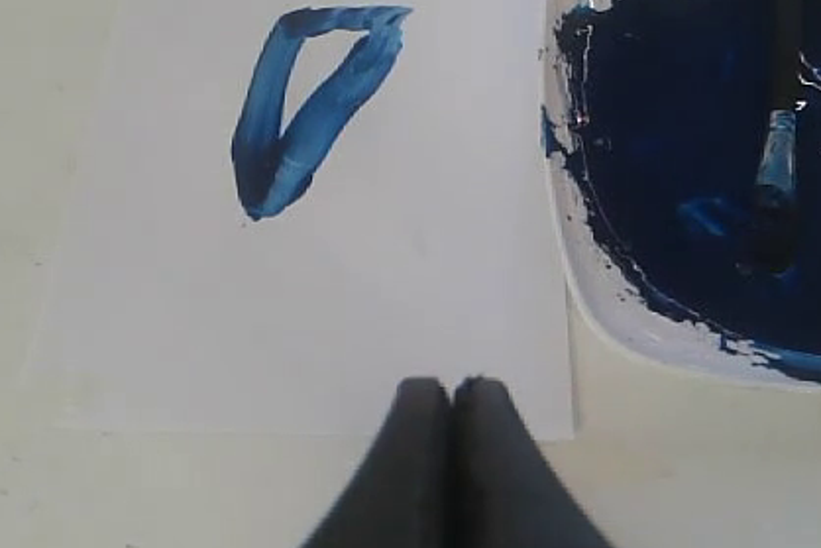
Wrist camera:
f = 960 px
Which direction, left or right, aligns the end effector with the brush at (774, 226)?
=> Right.
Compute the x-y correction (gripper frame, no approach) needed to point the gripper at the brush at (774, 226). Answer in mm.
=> Right: 140 mm, down: 84 mm.
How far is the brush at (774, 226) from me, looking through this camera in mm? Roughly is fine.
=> Around 406 mm.
